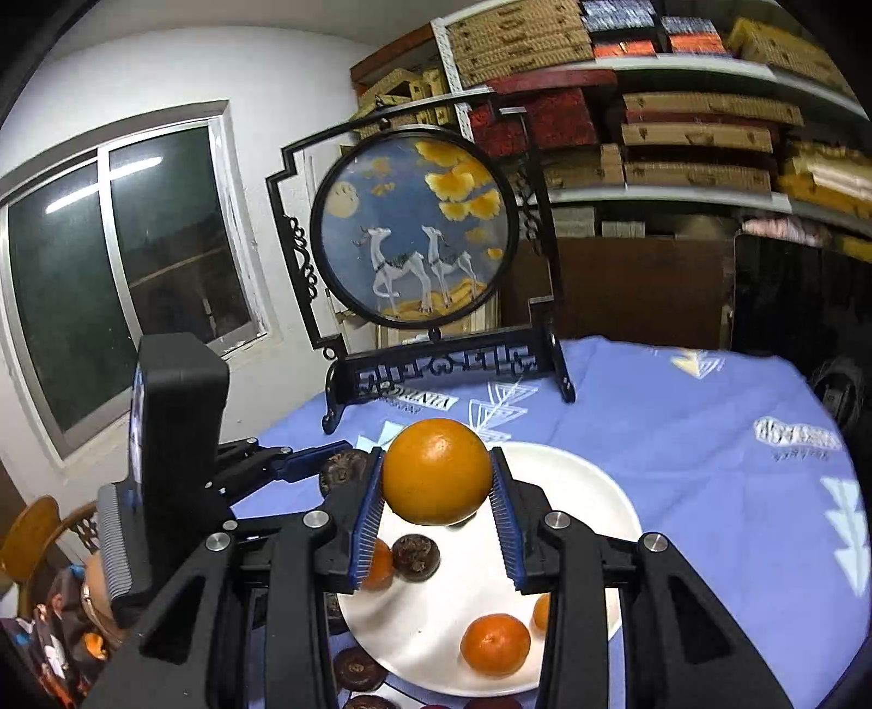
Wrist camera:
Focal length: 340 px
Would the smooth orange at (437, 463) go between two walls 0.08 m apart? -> yes
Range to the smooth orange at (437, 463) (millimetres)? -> 97 mm
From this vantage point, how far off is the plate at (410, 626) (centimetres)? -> 20.7 cm
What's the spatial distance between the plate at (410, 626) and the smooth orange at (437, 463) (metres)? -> 0.205 m
